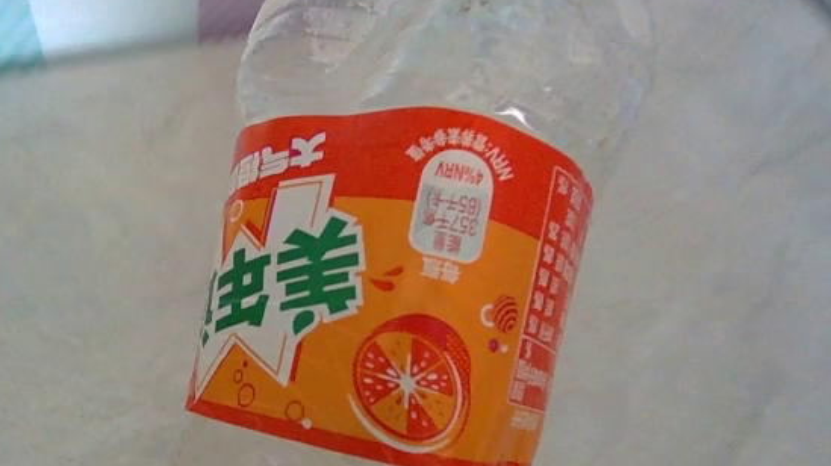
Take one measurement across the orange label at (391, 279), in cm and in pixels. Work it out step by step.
Actual size ≈ 4.2 cm
Endpoints: (355, 454), (428, 107)
Apparent size = sqrt((428 - 355)^2 + (454 - 107)^2) = 355 px
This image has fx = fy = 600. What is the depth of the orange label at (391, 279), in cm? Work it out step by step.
Distance = focal length * actual size / apparent size = 600 * 4.2 / 355 = 7.1 cm
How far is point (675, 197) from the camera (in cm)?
39.3
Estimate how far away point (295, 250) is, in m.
0.072
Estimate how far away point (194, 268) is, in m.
0.290
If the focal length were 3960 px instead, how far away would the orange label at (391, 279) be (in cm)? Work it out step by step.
Distance = focal length * actual size / apparent size = 3960 * 4.2 / 355 = 46.9 cm
